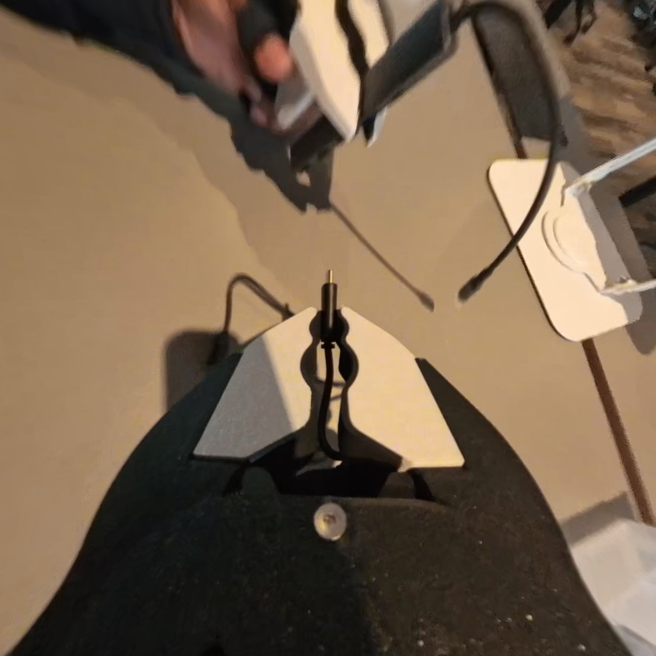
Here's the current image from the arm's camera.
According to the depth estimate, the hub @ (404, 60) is 0.12 m from the camera.
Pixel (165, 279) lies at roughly 0.20 m from the camera.
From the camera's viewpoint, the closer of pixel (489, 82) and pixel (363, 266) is pixel (363, 266).
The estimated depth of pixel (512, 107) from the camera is 0.38 m.
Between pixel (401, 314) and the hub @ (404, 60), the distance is 0.16 m.
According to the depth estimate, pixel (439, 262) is 0.27 m from the camera.
